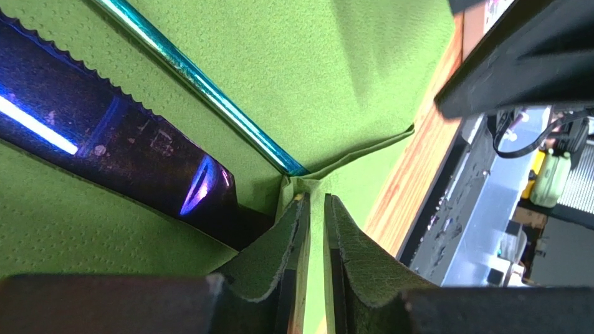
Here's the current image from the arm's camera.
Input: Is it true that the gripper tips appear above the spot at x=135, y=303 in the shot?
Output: yes
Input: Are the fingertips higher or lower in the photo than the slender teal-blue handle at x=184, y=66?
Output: lower
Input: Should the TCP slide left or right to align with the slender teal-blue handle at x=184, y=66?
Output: left
